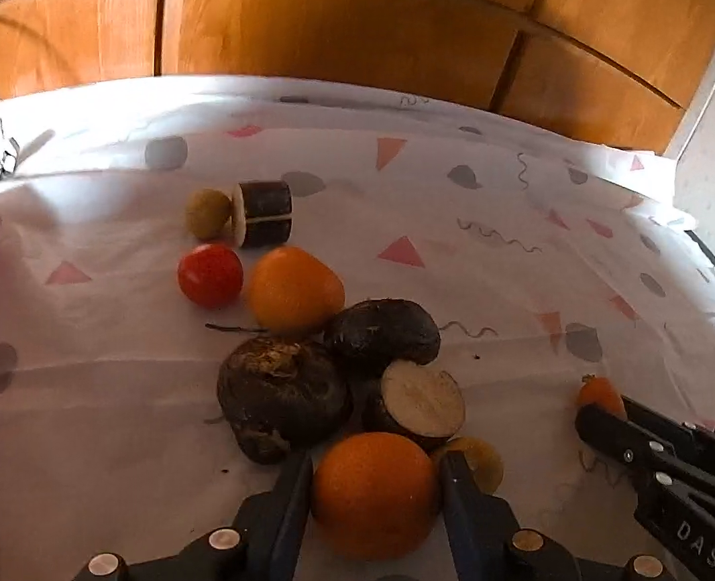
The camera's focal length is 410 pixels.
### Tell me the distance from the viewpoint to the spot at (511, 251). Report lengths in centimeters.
approx. 27.2 cm

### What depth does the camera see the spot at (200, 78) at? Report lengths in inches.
approx. 13.7 in

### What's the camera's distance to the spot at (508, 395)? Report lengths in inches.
approx. 6.9 in

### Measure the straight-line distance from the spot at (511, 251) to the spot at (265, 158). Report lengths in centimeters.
approx. 18.1 cm

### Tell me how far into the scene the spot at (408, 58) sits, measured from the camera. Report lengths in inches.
approx. 16.0 in

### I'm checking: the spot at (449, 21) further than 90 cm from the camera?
nope

